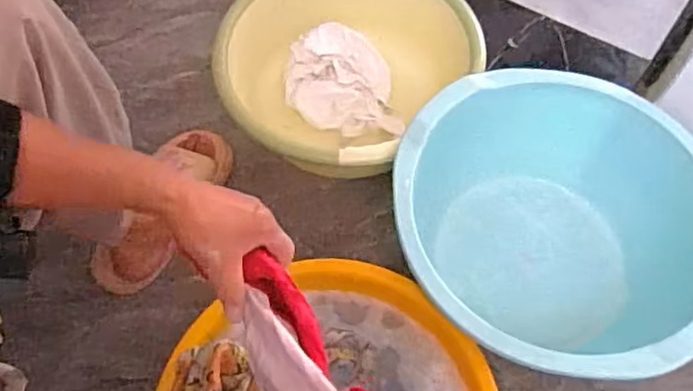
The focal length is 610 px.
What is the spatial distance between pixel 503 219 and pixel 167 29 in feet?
2.126

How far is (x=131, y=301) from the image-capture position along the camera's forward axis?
82.3 centimetres

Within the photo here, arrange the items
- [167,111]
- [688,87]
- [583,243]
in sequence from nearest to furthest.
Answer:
[688,87] < [583,243] < [167,111]

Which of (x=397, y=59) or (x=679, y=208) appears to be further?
(x=397, y=59)

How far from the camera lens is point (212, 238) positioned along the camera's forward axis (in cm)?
44.8

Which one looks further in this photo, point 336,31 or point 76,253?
point 336,31

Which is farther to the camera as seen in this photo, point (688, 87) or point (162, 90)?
point (162, 90)

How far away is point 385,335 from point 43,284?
467 mm

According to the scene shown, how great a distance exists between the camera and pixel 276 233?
1.584ft

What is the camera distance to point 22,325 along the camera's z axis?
0.790 m

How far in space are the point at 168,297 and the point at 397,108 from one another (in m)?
0.447

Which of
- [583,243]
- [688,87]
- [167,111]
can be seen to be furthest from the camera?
[167,111]

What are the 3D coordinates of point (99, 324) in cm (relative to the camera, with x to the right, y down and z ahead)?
(-32.9, 17.1, 80.6)

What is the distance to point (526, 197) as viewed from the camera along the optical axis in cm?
88.3

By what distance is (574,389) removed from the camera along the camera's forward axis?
0.759 metres

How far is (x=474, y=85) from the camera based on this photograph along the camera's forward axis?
0.761 metres

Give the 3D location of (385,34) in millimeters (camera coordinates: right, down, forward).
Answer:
(63, -255, 960)

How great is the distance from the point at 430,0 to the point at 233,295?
2.089ft

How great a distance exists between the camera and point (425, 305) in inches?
27.71

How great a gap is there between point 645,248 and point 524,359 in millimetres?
314

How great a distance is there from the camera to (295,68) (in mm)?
905

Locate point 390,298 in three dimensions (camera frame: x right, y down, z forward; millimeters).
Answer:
(51, 121, 711)

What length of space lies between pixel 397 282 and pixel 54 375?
452 millimetres
